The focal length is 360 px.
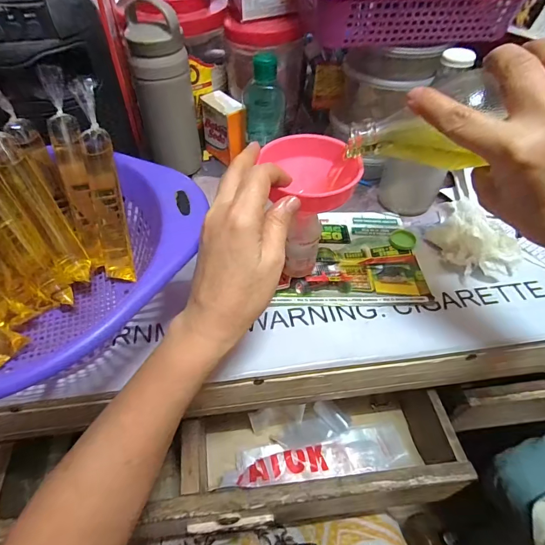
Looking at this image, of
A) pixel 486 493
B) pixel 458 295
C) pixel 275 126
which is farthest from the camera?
pixel 486 493

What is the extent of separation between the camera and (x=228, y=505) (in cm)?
33.8

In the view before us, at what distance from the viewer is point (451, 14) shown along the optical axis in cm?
35.1

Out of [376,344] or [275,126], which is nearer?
[376,344]

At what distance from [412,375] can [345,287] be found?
108 mm

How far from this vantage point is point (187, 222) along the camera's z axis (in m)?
0.285

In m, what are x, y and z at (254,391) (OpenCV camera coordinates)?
(-0.017, 0.111, 0.335)

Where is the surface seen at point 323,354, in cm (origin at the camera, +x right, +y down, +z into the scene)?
(4.6, 7.7, 34.2)

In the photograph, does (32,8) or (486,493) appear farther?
(486,493)

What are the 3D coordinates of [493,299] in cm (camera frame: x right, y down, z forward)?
(22.0, 2.7, 37.8)

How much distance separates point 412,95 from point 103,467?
1.052 feet

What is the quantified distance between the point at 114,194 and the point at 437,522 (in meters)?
0.885

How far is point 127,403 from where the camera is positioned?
0.778ft

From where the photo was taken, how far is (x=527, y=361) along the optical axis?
0.396 meters

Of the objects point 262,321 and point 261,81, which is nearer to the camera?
point 262,321

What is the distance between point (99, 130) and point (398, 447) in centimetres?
48.0

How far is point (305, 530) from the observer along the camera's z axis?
21.87 inches

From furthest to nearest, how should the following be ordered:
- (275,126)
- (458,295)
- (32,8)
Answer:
(275,126) → (458,295) → (32,8)

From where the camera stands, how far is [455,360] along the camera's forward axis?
14.18 inches

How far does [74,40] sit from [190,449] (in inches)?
15.91

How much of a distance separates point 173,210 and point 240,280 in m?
0.101

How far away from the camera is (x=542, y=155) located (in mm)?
211

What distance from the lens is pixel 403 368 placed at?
358 millimetres
